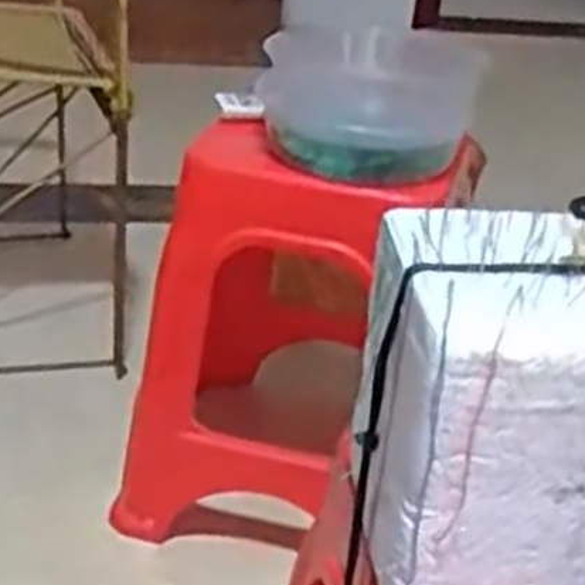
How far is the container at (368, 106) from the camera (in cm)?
121.2
